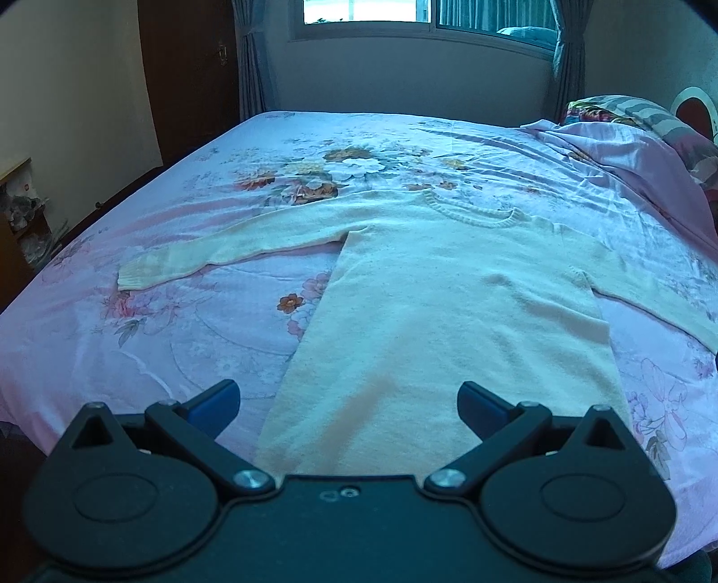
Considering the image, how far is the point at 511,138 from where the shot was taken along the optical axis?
39.14 inches

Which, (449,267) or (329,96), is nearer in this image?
(449,267)

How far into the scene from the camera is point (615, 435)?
0.215 ft

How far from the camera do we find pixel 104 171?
1850 millimetres

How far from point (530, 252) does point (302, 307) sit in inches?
14.28

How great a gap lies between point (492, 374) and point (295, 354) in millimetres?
201

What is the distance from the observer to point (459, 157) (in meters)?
0.800

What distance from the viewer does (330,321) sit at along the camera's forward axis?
36.9 cm

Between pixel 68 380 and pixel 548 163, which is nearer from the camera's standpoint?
pixel 68 380

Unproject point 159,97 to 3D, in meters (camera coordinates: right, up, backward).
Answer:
(-1.515, 1.638, -1.946)

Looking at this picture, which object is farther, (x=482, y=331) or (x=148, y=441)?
(x=482, y=331)

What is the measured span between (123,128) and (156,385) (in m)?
2.639

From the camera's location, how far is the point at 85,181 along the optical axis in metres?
1.707

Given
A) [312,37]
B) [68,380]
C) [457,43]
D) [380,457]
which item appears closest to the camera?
[380,457]

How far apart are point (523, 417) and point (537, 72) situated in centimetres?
223.4

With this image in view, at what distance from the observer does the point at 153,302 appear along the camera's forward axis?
1.367 feet

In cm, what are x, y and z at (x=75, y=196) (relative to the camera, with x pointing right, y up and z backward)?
(-194.2, 75.7, -166.6)

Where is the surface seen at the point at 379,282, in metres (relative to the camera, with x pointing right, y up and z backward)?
(0.036, 0.027, -0.417)

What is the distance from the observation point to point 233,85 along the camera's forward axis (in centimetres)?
181.6

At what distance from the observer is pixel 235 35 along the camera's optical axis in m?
1.574

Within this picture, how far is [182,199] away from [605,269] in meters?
0.848

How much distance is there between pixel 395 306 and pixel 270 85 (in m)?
2.052

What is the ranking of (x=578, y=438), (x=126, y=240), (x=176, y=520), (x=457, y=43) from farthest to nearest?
1. (x=457, y=43)
2. (x=126, y=240)
3. (x=578, y=438)
4. (x=176, y=520)
